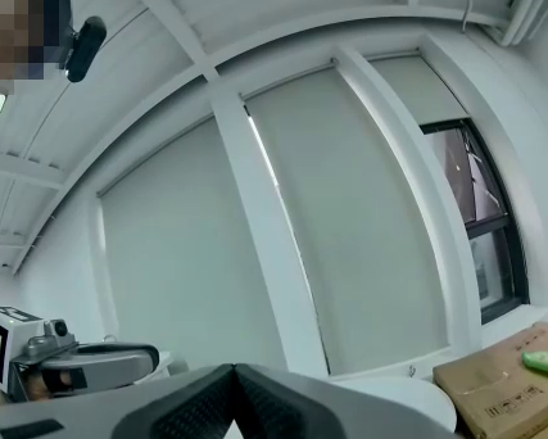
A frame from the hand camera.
Operator: I need to know: is the surface at 161,131 over 10 feet from the camera? True or false?
Robot: False.
Operator: Looking at this photo, what's the depth of the surface at 80,212 in feet? No need to be exact.
Robot: 5
Operator: What depth would a depth sensor at the camera report for the surface at 157,129 in feet? No need to be exact.
Robot: 5
Operator: Estimate the distance from the camera to the surface at 199,347. Answer in feet. No need to be exact.
Robot: 3
Operator: What's farther from the viewpoint: the surface at 336,208 or the surface at 162,154?
Robot: surface at 162,154
Operator: What's the camera's distance to the surface at 107,265 in feet? No need to be exact.
Robot: 5
